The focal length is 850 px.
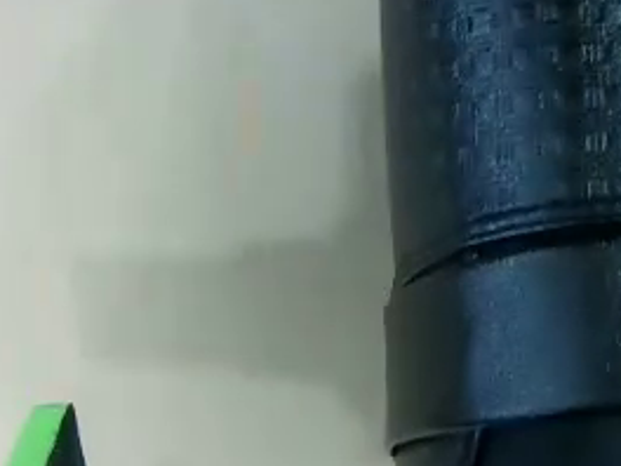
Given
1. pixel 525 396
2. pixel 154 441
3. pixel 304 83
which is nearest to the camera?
pixel 525 396

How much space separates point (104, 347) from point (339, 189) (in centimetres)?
7.0

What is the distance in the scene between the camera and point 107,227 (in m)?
0.189

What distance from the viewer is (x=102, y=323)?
199 mm

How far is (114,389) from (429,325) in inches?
4.58

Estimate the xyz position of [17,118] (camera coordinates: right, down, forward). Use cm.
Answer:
(-6.5, -2.5, 18.2)

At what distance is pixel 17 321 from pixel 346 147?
9.2 centimetres

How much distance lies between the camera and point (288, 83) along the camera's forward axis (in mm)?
175

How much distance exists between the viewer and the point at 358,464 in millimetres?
209

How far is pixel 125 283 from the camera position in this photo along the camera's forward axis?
19.4 centimetres

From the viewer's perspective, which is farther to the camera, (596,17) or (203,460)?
(203,460)

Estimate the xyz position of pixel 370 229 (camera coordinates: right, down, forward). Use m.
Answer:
(0.013, -0.001, 0.185)

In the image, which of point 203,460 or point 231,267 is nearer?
point 231,267

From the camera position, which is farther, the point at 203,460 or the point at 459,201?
the point at 203,460

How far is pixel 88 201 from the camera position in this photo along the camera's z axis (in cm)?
18.8

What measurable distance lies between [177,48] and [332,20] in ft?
0.108

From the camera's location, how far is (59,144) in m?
0.183

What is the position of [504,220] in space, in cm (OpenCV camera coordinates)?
(2.5, -0.1, 10.7)

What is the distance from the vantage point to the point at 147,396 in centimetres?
20.6

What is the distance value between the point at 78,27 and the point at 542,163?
110mm

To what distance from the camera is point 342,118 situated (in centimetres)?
17.7

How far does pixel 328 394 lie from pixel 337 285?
0.029m

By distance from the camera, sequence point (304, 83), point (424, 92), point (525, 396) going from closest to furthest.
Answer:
1. point (525, 396)
2. point (424, 92)
3. point (304, 83)
